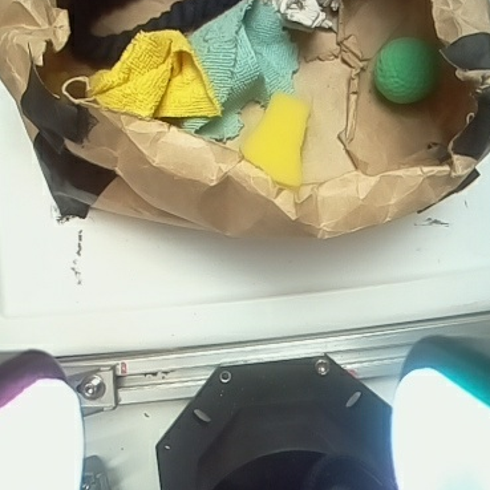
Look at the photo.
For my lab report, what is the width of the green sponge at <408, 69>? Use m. Approx. 0.04 m.
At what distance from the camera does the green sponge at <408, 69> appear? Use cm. Approx. 26 cm.
